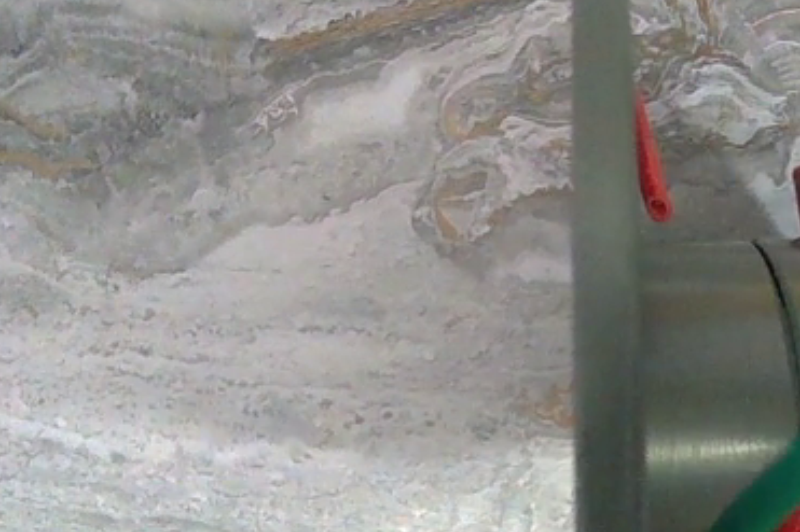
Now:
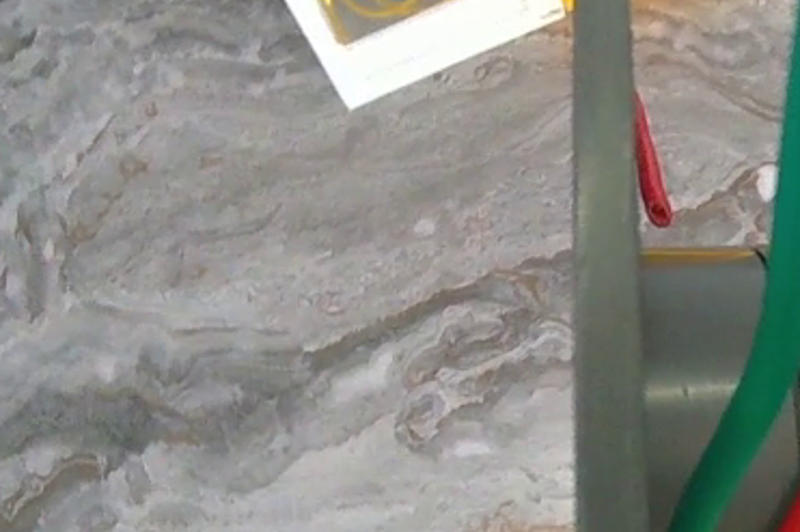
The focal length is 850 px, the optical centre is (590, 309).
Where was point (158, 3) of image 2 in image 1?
out of view
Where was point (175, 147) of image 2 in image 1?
out of view
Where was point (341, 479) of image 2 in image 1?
[312, 282]
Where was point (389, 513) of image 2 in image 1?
[390, 354]
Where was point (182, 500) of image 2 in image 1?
[26, 272]
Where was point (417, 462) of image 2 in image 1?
[447, 275]
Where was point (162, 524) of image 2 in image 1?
out of view
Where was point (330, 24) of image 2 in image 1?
out of view
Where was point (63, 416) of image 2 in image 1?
out of view
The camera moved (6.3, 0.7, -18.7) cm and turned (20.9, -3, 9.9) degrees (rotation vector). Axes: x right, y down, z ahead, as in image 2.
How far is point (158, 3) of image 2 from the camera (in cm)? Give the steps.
In image 1: out of view, so can't triangulate
Depth by eye ~ 47.8 cm
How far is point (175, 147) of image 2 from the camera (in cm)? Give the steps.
In image 1: out of view, so can't triangulate
Depth by eye ~ 45.6 cm
